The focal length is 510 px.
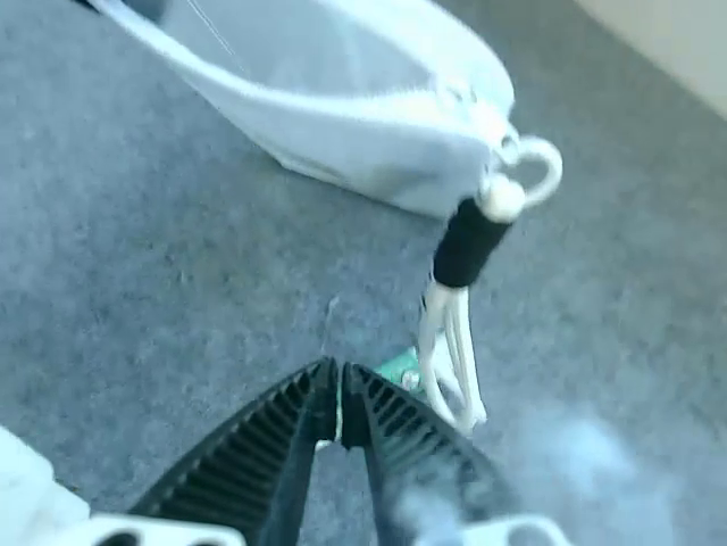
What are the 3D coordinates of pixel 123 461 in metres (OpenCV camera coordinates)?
(-0.107, 0.079, 0.217)

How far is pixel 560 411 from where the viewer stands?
25.5 centimetres

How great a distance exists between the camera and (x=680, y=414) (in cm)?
26.2

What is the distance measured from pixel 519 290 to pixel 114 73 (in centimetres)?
32.2

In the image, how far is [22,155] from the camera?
0.313m

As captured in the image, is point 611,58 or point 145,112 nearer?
point 145,112

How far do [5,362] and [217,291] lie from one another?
99 millimetres

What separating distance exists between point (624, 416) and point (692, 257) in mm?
135

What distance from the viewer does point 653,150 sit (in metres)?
0.396

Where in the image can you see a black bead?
(468, 241)

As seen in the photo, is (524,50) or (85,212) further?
(524,50)

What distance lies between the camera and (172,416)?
0.755ft

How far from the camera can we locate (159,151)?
32.9cm

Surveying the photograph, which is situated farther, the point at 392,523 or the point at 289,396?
the point at 289,396

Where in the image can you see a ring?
(536, 170)

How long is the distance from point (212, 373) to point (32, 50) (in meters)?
0.306

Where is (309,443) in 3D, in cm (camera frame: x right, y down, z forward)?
(-1.5, 3.6, 11.0)

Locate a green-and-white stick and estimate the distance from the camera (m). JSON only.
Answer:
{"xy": [398, 366], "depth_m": 0.255}

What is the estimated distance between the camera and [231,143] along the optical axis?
13.46 inches

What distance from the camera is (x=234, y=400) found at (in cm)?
23.8
